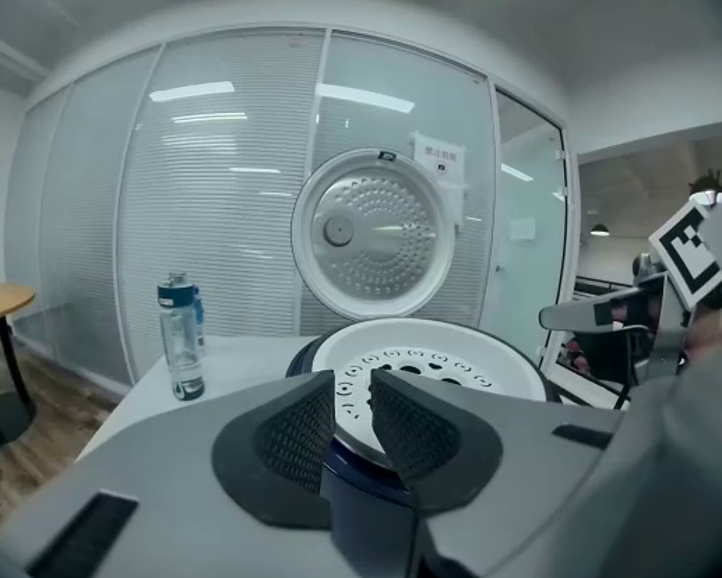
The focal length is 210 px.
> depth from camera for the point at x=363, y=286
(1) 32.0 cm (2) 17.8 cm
(1) 32.0 cm
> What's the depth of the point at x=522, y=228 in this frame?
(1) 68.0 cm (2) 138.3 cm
(2) 138.3 cm
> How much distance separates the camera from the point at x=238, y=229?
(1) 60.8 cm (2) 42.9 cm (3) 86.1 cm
(3) 86.1 cm
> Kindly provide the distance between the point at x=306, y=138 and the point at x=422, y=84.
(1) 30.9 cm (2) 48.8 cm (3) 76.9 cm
(3) 76.9 cm
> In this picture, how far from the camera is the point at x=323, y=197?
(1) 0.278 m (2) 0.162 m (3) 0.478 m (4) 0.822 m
(1) 0.278 m
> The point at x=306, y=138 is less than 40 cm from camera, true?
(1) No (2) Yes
(1) No
